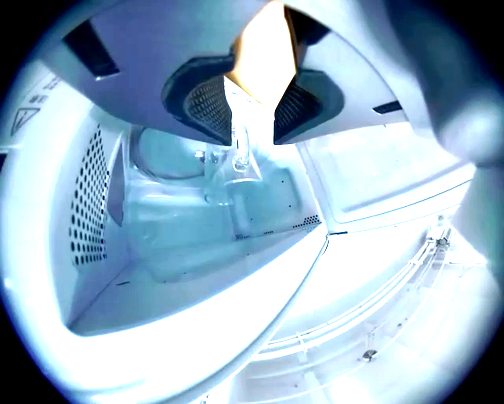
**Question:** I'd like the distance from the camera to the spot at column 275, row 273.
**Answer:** 62 mm

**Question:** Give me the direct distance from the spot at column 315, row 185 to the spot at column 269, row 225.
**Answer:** 148 mm

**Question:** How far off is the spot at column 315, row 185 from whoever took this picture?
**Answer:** 230 mm

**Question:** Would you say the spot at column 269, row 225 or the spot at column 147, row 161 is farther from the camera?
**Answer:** The spot at column 269, row 225

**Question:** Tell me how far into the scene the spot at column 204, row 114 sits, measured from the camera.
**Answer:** 66 mm

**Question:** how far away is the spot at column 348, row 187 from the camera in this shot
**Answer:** 174 mm

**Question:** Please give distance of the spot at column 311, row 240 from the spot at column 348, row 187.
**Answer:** 129 mm

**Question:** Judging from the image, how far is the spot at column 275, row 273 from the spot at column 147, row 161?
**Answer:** 239 mm

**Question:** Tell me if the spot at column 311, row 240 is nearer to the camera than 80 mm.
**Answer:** No

